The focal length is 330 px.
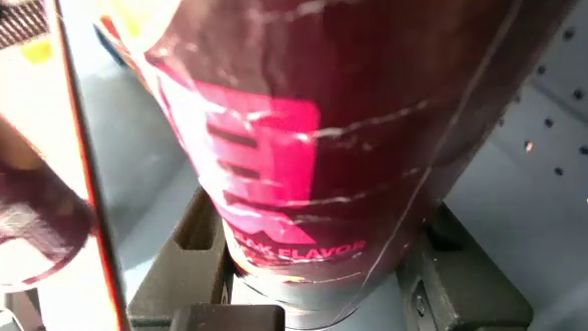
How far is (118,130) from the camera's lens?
274mm

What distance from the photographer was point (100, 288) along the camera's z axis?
0.210 metres

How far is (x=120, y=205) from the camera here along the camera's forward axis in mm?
243

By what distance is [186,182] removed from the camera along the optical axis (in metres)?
0.250

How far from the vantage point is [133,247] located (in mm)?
225

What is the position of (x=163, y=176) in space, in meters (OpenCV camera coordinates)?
(-0.102, 0.008, 0.252)

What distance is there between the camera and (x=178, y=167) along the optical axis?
0.256 meters

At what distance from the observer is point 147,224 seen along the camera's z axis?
234mm

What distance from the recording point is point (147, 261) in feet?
0.720

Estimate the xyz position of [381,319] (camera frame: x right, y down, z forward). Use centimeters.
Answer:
(5.1, 8.9, 19.1)

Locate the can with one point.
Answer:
[309, 151]

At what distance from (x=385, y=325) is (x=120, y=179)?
214 millimetres
